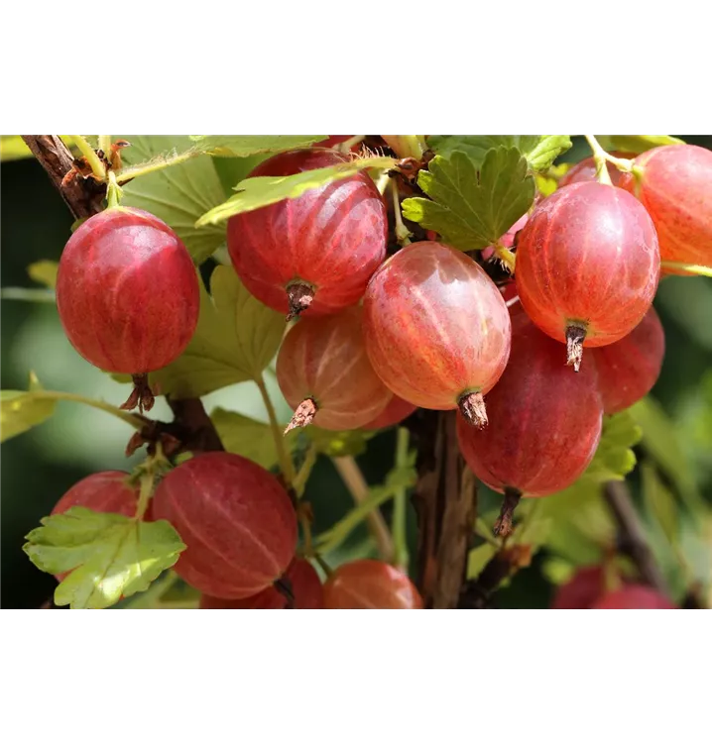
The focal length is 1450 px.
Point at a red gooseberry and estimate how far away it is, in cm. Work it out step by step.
Position in the image: (128, 295)
Opposite edges: (114, 208), (144, 408)
Span in pixels = √((144 − 114)² + (408 − 208)²) = 202 px
True span ≈ 2.5 cm
Distance from the camera = focal length × true span / span in pixels = 1450 × 2.5 / 202 = 17.9 cm
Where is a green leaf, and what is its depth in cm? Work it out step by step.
Position in the image: (285, 187)
Opposite edges: (195, 223), (392, 158)
Span in pixels = √((392 − 195)² + (223 − 158)²) = 207 px
True span ≈ 2.4 cm
Distance from the camera = focal length × true span / span in pixels = 1450 × 2.4 / 207 = 16.8 cm
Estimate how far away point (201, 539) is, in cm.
19.2
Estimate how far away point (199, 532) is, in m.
0.192
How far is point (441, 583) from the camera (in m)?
0.223
